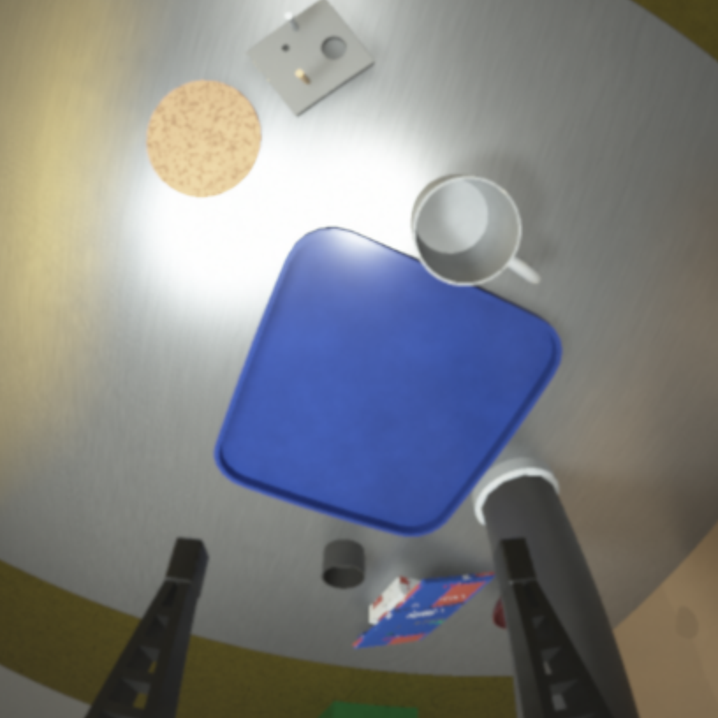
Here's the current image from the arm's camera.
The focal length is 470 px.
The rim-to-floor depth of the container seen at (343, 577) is 2.9cm.
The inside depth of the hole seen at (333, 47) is 1.3cm.
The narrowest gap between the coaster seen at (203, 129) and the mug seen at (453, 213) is 11.5cm.
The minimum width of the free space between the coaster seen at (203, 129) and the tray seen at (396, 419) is 5.9cm.
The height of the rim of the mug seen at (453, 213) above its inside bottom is 5.5cm.
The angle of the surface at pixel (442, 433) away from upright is 90°.
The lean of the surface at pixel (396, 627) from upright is 72°.
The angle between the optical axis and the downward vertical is 28°.
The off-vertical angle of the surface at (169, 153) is 90°.
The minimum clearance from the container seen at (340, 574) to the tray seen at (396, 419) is 4.1cm.
